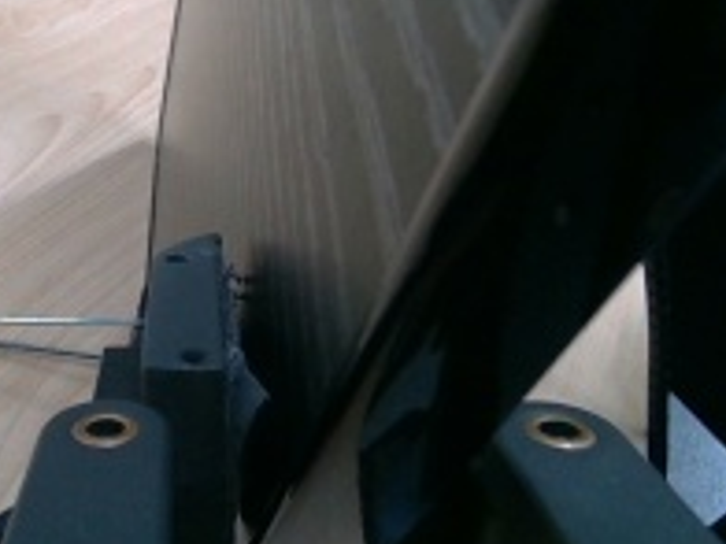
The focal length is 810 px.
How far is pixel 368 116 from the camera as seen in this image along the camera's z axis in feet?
0.23

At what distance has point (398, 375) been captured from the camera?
66 millimetres

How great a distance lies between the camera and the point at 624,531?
0.07m

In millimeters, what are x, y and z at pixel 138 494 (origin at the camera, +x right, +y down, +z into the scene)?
(-19, 19, 65)

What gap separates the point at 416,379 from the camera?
0.07m

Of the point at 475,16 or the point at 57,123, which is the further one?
the point at 57,123

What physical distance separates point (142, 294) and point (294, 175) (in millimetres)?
246

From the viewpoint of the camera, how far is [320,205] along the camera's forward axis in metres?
0.08

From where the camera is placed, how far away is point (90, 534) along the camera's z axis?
5.9 centimetres

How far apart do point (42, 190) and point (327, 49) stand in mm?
281

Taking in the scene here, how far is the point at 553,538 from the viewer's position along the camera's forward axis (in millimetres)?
66

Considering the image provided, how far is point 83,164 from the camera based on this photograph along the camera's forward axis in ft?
1.17

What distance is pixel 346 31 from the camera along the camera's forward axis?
8.1cm

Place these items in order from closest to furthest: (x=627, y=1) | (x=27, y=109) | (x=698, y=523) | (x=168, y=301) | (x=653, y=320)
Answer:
(x=627, y=1) → (x=698, y=523) → (x=168, y=301) → (x=27, y=109) → (x=653, y=320)

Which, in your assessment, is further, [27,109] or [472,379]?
[27,109]

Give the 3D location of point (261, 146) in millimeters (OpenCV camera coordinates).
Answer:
(-16, -20, 128)

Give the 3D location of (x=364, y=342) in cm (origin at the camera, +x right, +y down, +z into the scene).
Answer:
(0.0, 0.6, 6.6)

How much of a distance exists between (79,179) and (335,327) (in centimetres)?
30.7

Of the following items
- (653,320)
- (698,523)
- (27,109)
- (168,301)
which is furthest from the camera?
(653,320)

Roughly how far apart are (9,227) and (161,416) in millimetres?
266

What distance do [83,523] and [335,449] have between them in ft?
0.08

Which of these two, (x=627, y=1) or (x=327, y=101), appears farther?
(x=327, y=101)
